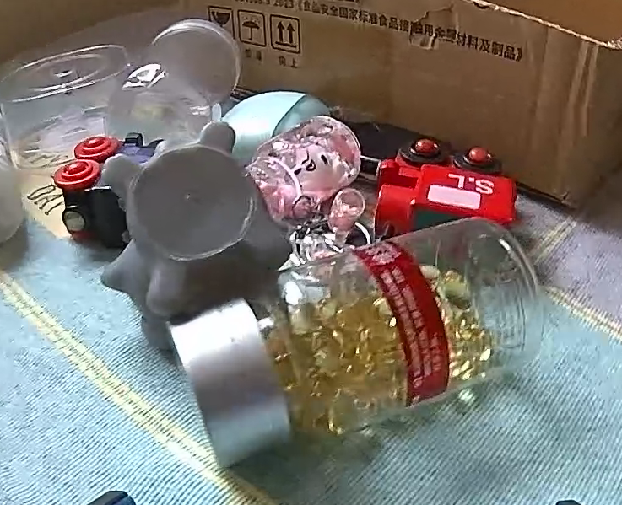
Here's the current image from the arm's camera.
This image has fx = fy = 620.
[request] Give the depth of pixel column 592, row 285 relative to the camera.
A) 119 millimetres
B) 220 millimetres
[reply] B
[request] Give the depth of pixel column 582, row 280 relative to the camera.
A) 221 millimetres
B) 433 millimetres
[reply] A
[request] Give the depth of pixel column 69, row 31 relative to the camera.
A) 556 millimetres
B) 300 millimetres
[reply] A
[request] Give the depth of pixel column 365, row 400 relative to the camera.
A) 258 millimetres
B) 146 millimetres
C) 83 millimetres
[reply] B
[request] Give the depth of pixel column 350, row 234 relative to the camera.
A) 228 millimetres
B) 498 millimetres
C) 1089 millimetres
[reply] A
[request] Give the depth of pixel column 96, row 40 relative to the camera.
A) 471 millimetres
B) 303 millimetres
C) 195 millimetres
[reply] A
